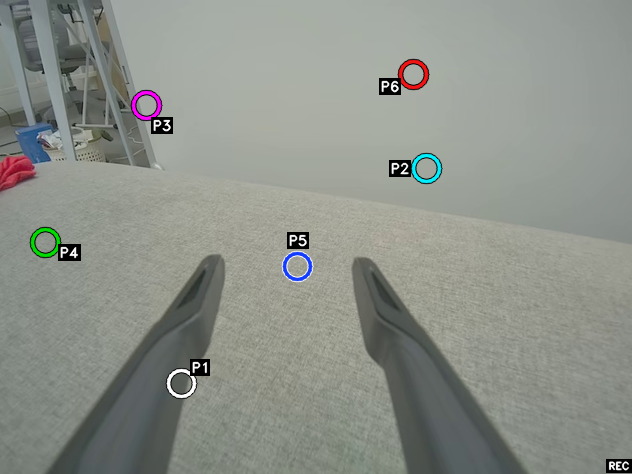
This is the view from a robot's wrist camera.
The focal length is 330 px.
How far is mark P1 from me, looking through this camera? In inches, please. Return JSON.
{"value_in": 2.8}

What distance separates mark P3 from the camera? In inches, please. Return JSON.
{"value_in": 25.5}

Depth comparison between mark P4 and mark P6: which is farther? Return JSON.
{"value": "mark P6"}

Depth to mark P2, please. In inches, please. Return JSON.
{"value_in": 19.1}

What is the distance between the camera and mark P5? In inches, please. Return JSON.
{"value_in": 8.4}

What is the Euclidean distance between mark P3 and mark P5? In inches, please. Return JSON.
{"value_in": 24.9}

